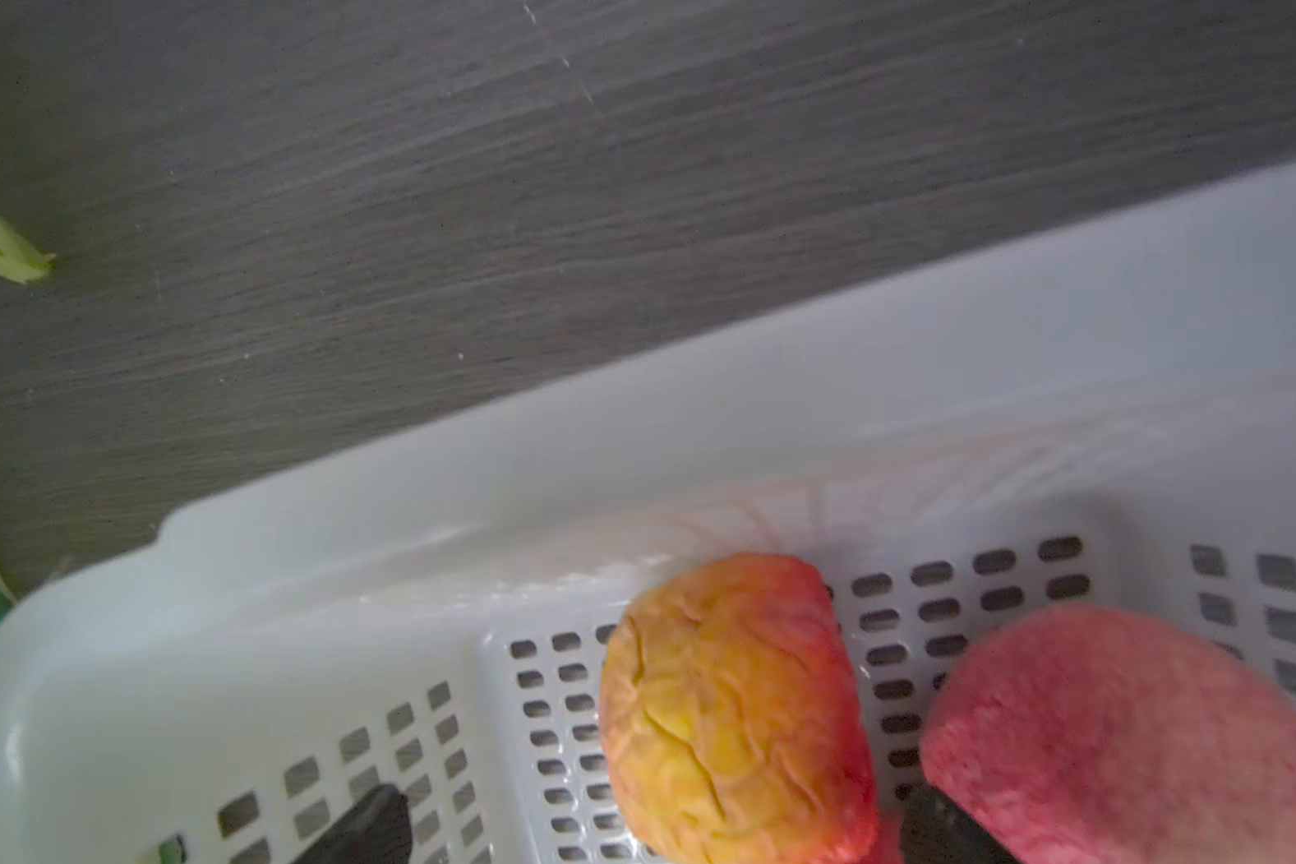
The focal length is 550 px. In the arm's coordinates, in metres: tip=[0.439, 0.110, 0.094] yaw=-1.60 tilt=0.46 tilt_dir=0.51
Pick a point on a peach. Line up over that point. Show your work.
Peach: pixel (740, 772)
Going straight down, the gripper lands at: (689, 776)
Error right in the picture ≈ 0.010 m
Error up in the picture ≈ 0.001 m
Picture right, in the arm's axes = (cos(yaw), sin(yaw)) = (cos(-1.60), sin(-1.60)) = (-0.029, -1.000)
Picture up, in the arm's axes = (-sin(yaw), cos(yaw)) = (1.000, -0.029)
Move = error right × picture right + error up × picture up = 0.010 × (-0.029, -1.000) + 0.001 × (1.000, -0.029) = (0.001, -0.010) m
Goal = tip + move = (0.439, 0.110) + (0.001, -0.010) = (0.440, 0.100) m
Distance to move = √(0.001² + (-0.010)²) = 0.010 m
Lined up before moving (within 0.02 m)? 0.010 < 0.02, so yes
